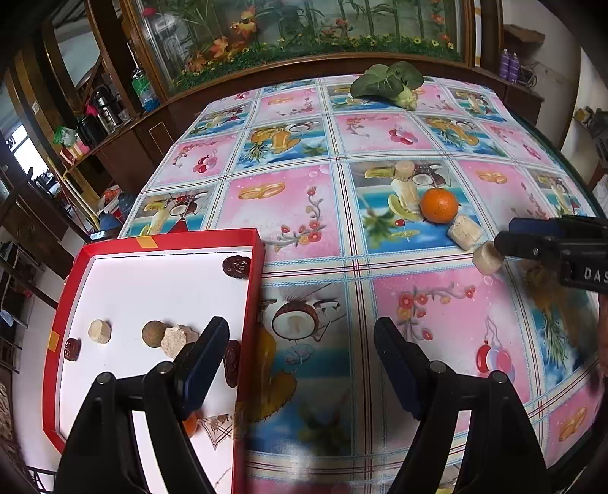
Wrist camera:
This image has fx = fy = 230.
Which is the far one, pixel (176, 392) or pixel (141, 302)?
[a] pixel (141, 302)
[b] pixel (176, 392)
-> [a]
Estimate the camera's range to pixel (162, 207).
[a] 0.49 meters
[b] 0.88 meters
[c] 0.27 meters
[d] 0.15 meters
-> [c]
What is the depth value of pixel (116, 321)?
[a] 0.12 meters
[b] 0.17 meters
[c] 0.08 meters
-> [b]
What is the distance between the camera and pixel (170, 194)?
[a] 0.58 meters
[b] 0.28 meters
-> [b]
